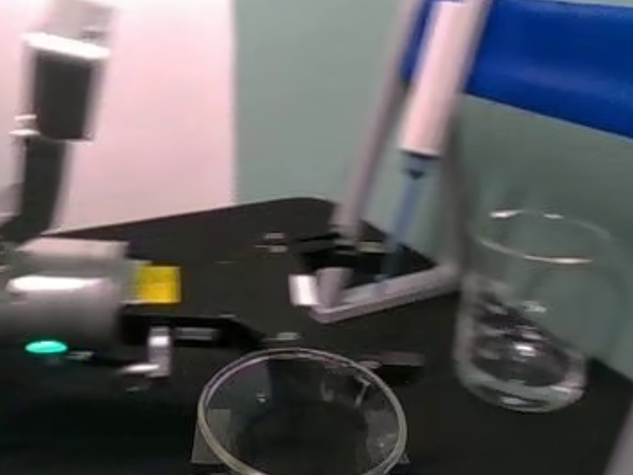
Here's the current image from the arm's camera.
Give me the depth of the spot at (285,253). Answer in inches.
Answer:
Depth: 15.1in.
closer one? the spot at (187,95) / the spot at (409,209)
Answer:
I'd say the spot at (409,209).
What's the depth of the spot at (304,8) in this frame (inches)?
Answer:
Its depth is about 34.0in.
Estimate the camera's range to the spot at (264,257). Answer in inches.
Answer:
Its depth is about 14.9in.
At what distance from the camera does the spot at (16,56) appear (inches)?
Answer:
Maybe 36.8in.
